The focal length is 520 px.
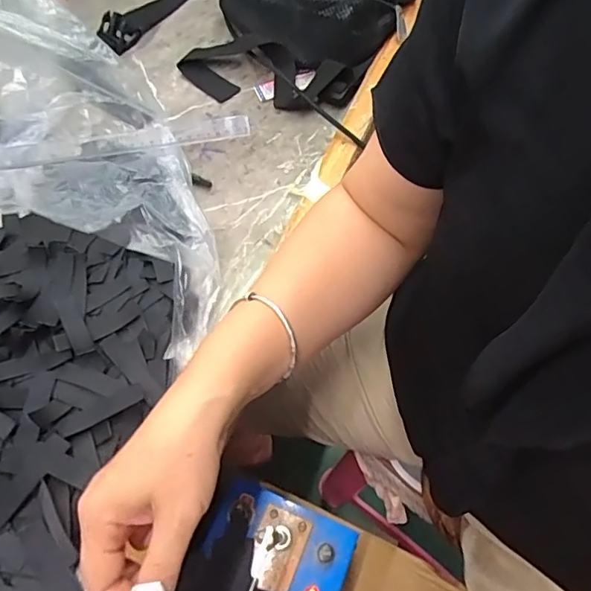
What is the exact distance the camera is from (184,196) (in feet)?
1.608

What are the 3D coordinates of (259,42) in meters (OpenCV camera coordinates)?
(-0.042, -0.297, 0.589)

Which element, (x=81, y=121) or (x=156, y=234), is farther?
(x=81, y=121)

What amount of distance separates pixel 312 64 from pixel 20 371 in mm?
437

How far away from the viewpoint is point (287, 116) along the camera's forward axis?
0.567 metres

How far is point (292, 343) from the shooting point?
34.4 centimetres

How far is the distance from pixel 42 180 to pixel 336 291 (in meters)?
0.335

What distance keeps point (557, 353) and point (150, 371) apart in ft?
1.019

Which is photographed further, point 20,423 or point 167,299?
point 167,299

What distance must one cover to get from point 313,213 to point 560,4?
222mm

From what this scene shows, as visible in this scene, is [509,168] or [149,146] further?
[149,146]

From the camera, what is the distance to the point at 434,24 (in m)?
0.245

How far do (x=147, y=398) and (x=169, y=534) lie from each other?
14.3 centimetres

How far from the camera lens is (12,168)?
0.534m

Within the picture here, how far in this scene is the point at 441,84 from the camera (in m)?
0.253

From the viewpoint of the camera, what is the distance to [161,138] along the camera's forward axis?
55.1 cm

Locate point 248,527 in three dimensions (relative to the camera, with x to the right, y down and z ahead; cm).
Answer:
(-3.7, 18.6, 43.9)

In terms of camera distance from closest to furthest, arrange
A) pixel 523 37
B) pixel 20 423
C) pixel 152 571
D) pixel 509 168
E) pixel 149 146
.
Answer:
1. pixel 523 37
2. pixel 509 168
3. pixel 152 571
4. pixel 20 423
5. pixel 149 146

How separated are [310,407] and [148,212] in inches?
9.96

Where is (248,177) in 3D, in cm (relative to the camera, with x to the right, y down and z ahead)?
(-4.8, -12.3, 53.3)

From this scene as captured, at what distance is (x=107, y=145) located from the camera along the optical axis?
550mm

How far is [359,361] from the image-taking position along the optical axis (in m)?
0.515

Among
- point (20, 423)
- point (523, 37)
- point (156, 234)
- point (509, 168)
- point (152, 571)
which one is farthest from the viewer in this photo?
point (156, 234)
